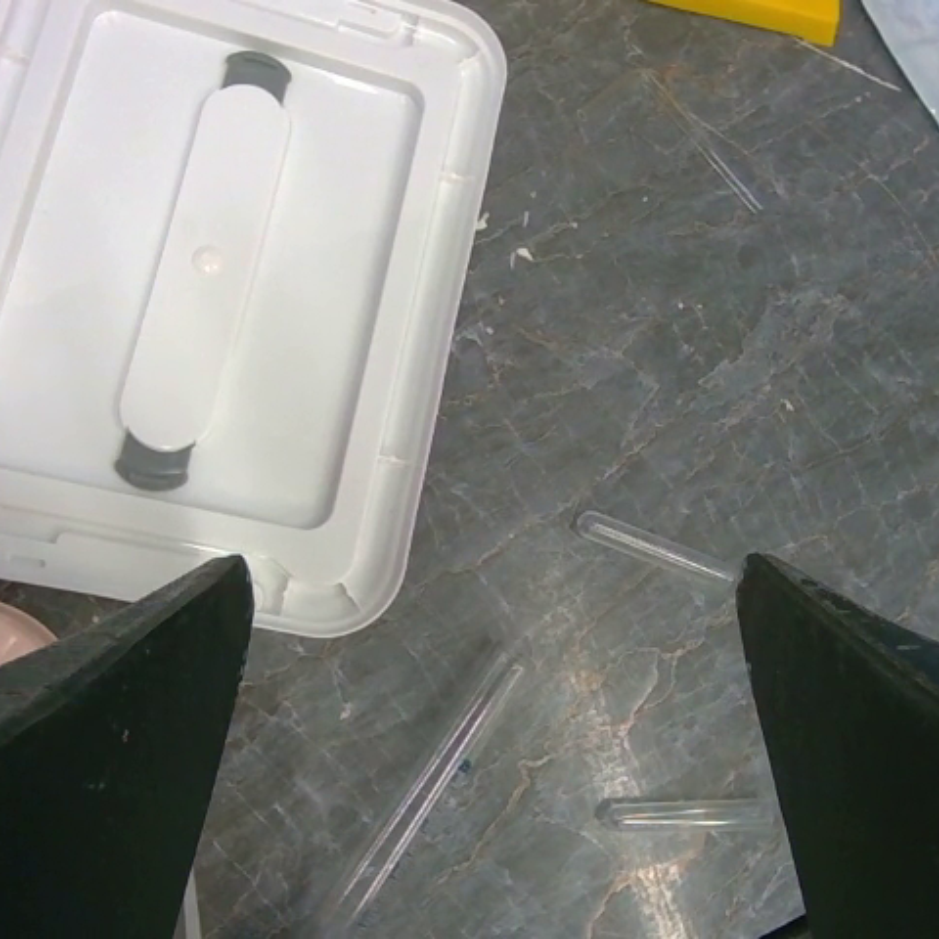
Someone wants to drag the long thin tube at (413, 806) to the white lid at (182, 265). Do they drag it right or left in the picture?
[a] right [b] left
[b]
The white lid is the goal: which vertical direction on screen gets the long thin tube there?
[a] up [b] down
[a]
